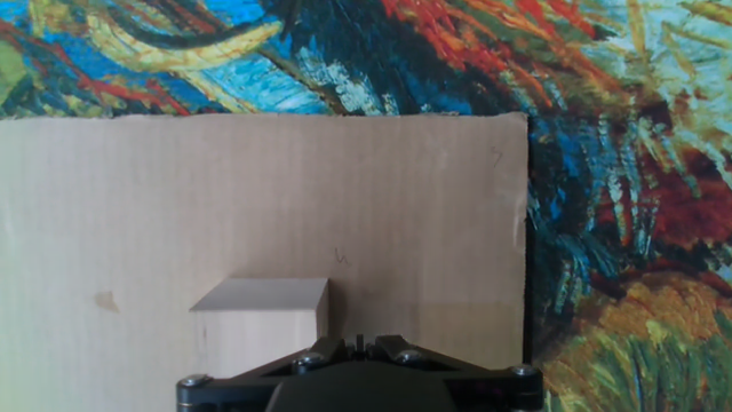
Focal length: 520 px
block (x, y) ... x=261, y=326
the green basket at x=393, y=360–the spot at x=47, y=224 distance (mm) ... no green basket in this image
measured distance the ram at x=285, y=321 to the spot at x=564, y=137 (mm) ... no ram in view
